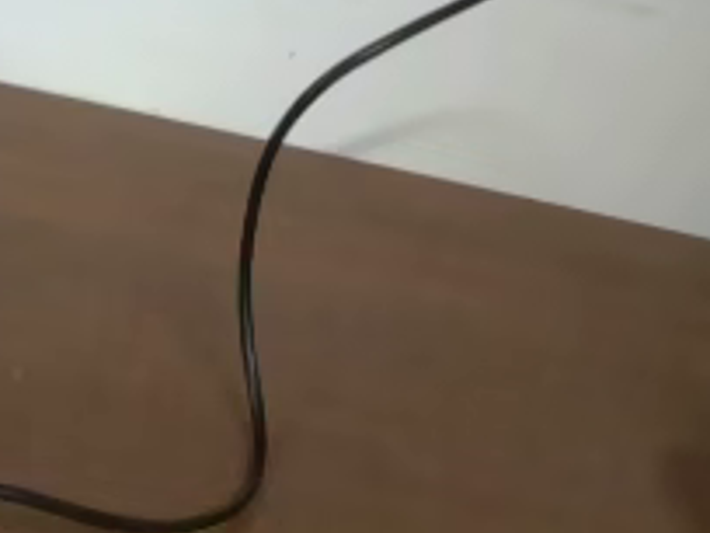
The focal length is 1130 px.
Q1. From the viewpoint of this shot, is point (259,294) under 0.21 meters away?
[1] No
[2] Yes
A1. [1] No

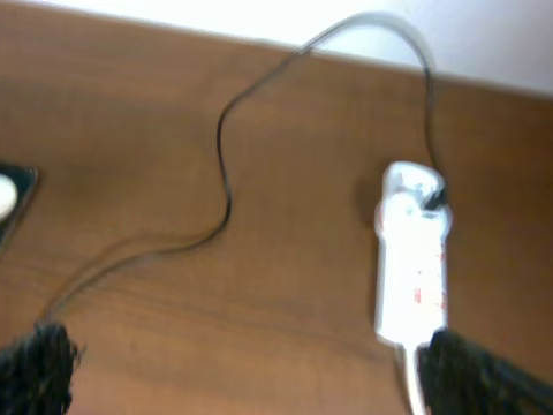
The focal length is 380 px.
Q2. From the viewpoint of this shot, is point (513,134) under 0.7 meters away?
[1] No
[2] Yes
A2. [2] Yes

